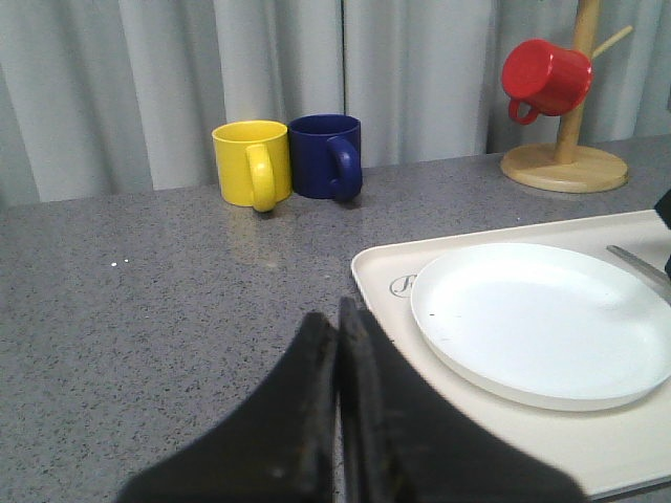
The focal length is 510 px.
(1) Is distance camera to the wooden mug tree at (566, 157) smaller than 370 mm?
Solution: no
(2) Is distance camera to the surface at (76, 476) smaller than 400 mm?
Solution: yes
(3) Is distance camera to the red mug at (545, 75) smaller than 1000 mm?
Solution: yes
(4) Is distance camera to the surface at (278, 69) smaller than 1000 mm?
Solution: yes
